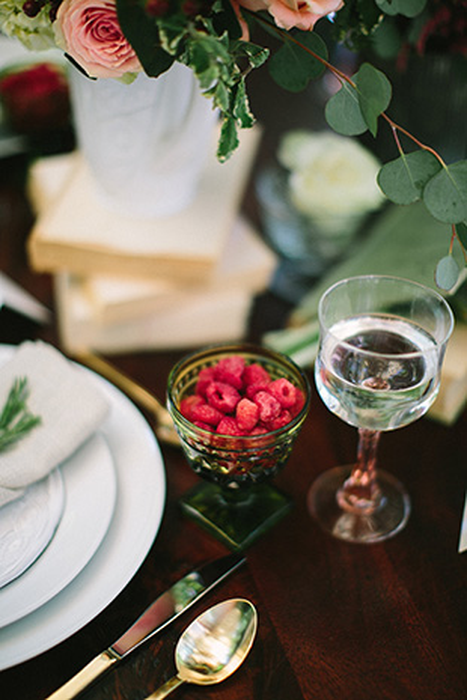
Tell which is farther away: the wine glass near (x=374, y=393) or the stacked book near (x=148, y=261).
The stacked book.
Give me the direct distance from the pile of raspberry near (x=241, y=399) to the wine glass near (x=374, y=393). No need to be exact.
Around 74 millimeters.
Camera-to-green glass bowl near (x=235, y=453) range? No need to be exact.
Around 621 millimeters.
How far away does the pile of raspberry sit from the point where this was shot? No need to be exact.
Around 633 millimeters.
Check whether the distance from the camera to point (x=264, y=550) is below 1000 millimeters. Answer yes or no.
Yes.
Any idea how far point (x=264, y=550) is from the green glass bowl near (x=235, y=453)? No need to be exact.
Around 71 millimeters.
In the actual world, point (x=92, y=461) is how far from the stacked book near (x=148, y=261)? No need to be exact.
Around 192 millimeters.
